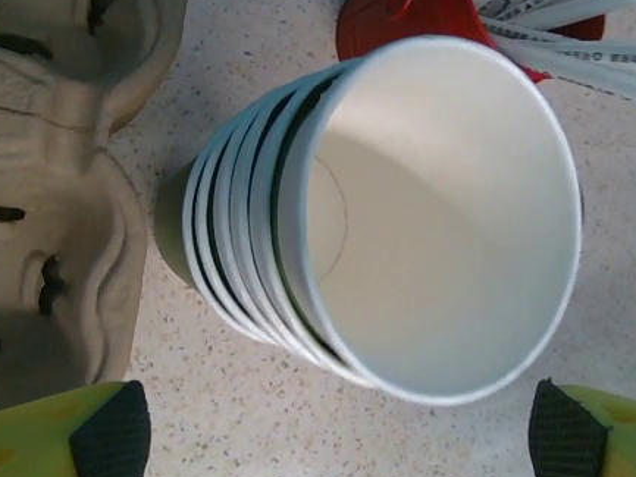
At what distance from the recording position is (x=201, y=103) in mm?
302

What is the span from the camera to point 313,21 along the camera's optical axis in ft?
1.093

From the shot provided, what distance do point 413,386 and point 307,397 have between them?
0.647 ft

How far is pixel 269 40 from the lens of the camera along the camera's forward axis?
0.320m

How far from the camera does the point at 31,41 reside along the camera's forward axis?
0.207 metres

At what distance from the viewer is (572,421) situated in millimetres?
80

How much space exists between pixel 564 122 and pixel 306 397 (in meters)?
0.288

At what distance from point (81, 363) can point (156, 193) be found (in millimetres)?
122

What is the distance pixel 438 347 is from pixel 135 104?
128mm

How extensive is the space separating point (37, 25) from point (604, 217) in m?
0.423

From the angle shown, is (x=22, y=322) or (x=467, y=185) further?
(x=22, y=322)

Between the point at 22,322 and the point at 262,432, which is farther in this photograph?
the point at 262,432

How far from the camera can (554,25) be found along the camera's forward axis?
0.288 meters

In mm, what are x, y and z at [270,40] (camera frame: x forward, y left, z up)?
(321, 27, 113)

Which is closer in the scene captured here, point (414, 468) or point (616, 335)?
point (414, 468)

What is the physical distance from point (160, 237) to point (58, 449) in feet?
0.736

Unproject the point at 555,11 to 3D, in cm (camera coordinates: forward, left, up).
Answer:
(28.5, -12.3, 11.8)

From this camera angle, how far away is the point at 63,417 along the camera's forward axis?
7.8 cm

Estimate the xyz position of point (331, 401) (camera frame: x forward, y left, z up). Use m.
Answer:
(0.339, -0.008, -0.094)

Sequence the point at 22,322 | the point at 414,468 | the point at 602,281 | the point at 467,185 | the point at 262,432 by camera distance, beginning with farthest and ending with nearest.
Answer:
1. the point at 602,281
2. the point at 414,468
3. the point at 262,432
4. the point at 22,322
5. the point at 467,185

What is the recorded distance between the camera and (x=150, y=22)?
0.189 metres

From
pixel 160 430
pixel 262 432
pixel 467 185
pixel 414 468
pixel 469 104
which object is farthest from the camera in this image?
pixel 414 468

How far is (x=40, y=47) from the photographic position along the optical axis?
0.208 metres
